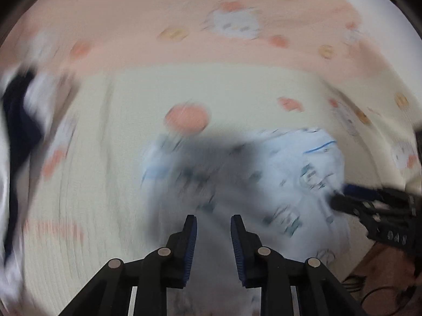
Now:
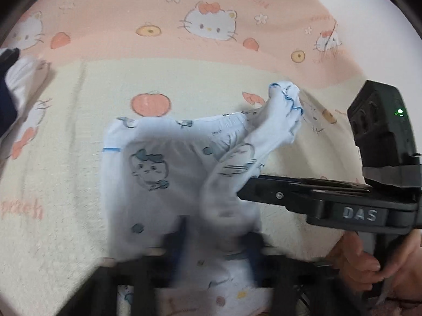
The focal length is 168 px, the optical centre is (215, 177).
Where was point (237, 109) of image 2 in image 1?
[277, 120]
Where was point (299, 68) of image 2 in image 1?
[329, 64]
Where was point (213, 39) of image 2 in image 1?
[240, 39]
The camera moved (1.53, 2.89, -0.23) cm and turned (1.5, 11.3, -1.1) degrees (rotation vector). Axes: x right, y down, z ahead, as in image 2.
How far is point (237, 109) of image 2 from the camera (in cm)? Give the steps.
Match in image 1: (277, 120)
Lens distortion: too large to triangulate
Estimated depth ≈ 29.0 cm
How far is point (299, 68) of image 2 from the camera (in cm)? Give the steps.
Match in image 1: (329, 64)
Lens distortion: too large to triangulate
Estimated depth ≈ 50.6 cm
